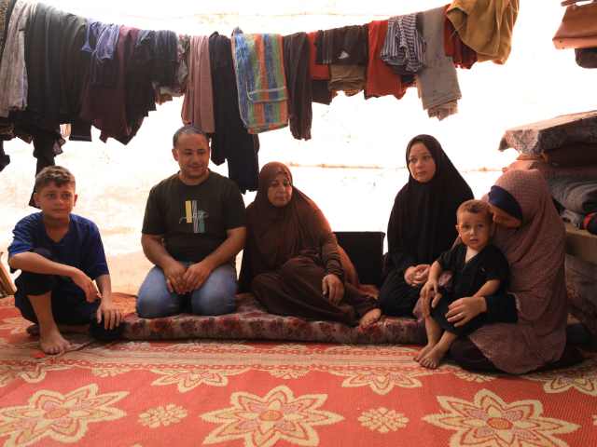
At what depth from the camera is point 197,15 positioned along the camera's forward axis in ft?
11.6

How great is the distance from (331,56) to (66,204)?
1.90m

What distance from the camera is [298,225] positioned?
284cm

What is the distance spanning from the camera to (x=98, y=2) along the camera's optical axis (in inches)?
138

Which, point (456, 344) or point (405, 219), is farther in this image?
point (405, 219)

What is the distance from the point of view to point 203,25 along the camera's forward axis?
3.52 meters

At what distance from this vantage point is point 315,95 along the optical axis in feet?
9.97

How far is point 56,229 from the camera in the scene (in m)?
2.32

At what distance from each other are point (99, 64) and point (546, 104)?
11.4ft

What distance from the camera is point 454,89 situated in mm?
2691

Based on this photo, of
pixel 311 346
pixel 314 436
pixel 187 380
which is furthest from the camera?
pixel 311 346

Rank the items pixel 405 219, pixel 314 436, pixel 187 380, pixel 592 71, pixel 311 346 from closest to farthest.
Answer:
1. pixel 314 436
2. pixel 187 380
3. pixel 311 346
4. pixel 405 219
5. pixel 592 71

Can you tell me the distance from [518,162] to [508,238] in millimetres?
1337

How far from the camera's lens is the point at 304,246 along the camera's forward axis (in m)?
2.79

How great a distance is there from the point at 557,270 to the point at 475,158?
2.00 metres

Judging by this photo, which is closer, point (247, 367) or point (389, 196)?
point (247, 367)

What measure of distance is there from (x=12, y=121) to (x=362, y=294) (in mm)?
2703

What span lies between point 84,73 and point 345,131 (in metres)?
2.10

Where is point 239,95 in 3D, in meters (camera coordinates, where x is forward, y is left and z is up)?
(2.90, 0.42, 0.90)

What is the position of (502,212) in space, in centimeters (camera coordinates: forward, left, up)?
(187, -92, 5)

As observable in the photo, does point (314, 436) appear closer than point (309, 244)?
Yes

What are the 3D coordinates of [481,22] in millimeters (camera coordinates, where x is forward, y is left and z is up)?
(2621, -1160, 1272)

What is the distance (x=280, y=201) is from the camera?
2783 millimetres
